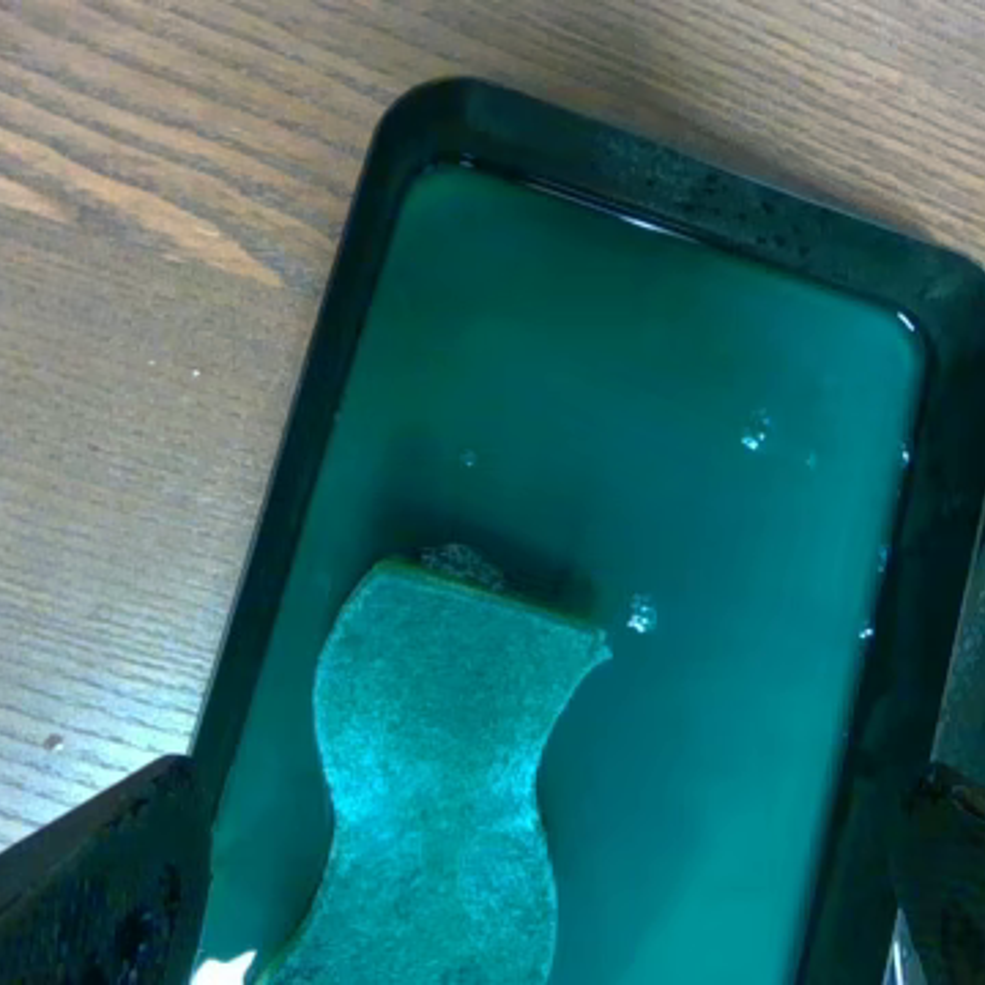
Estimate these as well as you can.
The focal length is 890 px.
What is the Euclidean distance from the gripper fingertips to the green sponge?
Approx. 5.3 in.

